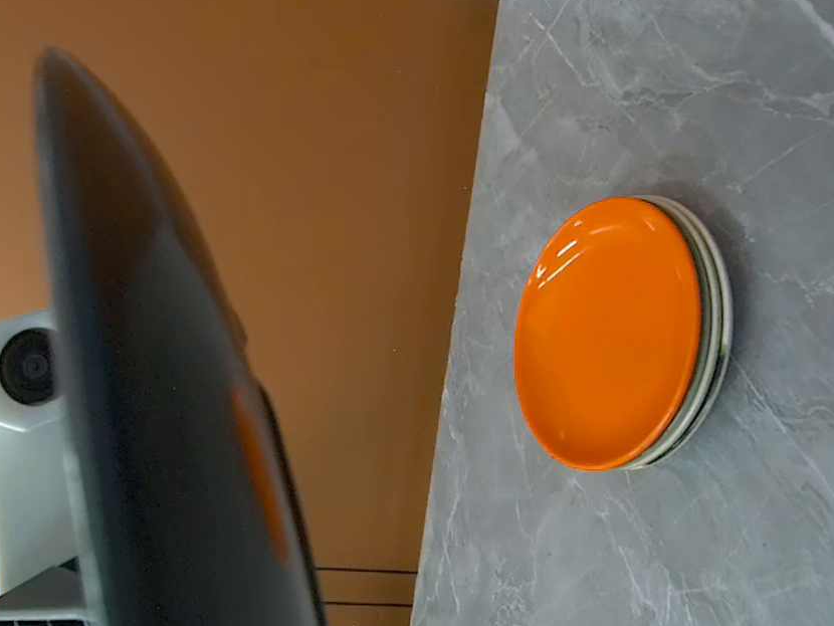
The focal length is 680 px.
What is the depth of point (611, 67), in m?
0.477
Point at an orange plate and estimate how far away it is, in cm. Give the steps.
Pixel: (609, 308)
Opposite edges: (608, 199), (608, 469)
Span in pixels = 469 − 199 = 270 px
Real span ≈ 15.0 cm
Distance = focal length × real span / span in pixels = 680 × 15.0 / 270 = 37.8 cm
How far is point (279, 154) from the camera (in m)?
0.687
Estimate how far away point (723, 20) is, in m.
0.383
